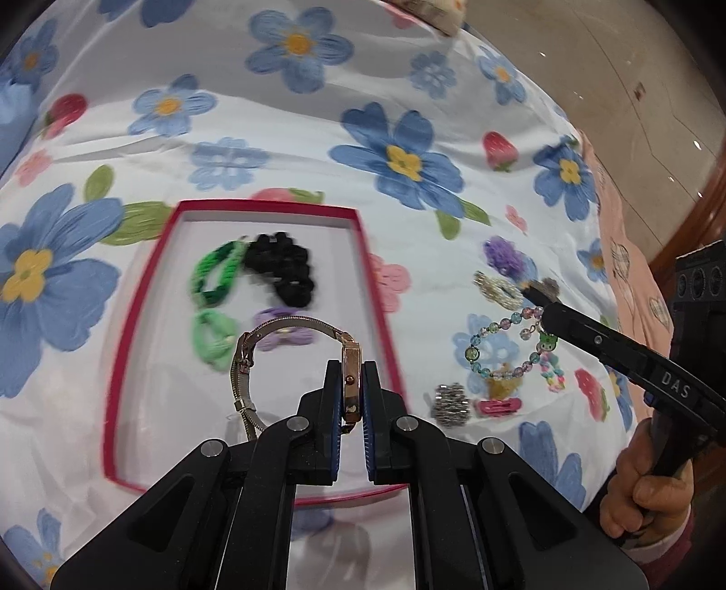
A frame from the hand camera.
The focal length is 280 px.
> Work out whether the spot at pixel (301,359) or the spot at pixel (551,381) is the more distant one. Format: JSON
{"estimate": "spot at pixel (551,381)"}
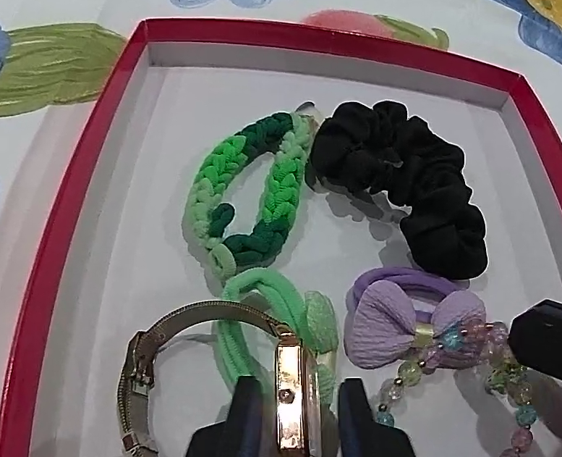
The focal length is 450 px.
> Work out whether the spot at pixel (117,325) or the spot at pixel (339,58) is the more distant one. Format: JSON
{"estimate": "spot at pixel (339,58)"}
